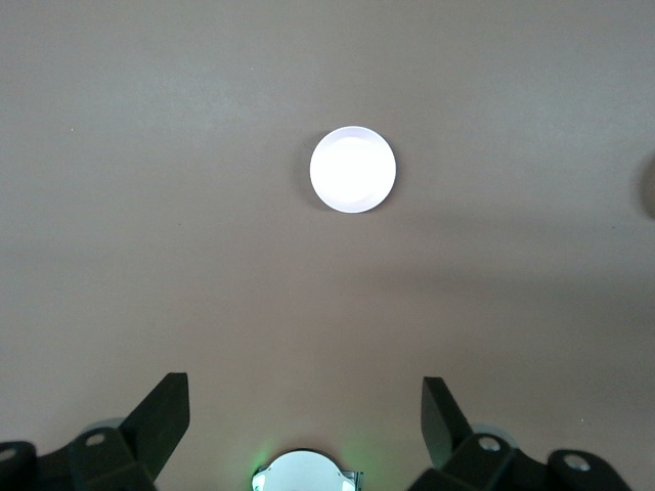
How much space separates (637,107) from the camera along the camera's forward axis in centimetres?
56.8

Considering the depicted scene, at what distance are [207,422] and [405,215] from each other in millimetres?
501

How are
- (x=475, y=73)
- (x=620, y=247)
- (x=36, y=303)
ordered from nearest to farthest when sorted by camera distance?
(x=475, y=73) < (x=620, y=247) < (x=36, y=303)

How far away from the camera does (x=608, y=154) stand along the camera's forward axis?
583 millimetres

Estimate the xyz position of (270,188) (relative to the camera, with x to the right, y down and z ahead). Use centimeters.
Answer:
(-9.2, -9.4, 60.7)

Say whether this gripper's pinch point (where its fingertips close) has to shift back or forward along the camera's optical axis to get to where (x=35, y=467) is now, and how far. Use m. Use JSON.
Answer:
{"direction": "back", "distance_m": 0.062}

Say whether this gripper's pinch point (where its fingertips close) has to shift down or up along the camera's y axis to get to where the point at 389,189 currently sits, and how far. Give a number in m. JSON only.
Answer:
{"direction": "up", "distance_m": 0.150}

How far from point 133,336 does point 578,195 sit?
74.9 centimetres

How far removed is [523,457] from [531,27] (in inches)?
24.23

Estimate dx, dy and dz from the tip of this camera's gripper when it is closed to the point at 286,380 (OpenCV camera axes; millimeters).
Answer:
(-66, 161, 514)

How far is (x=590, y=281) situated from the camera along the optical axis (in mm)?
626

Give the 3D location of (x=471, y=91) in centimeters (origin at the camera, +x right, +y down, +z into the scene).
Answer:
(20.3, -22.8, 56.8)

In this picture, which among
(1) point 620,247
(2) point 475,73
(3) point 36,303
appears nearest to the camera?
(2) point 475,73

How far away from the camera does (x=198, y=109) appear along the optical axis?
58.2 cm

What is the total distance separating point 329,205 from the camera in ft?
1.910

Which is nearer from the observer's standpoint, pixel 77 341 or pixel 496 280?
pixel 496 280

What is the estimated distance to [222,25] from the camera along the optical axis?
0.556 meters

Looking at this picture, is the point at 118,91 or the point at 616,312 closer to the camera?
the point at 118,91

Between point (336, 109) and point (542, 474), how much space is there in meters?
0.548

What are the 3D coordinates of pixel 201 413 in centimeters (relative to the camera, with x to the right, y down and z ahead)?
(-22.9, 29.0, 69.8)

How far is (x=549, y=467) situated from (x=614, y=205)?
0.638 metres

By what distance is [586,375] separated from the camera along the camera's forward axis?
661 millimetres

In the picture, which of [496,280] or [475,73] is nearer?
[475,73]

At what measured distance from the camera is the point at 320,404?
687 millimetres

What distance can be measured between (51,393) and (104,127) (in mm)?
475

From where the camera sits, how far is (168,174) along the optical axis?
0.604m

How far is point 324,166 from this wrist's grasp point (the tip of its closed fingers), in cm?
46.2
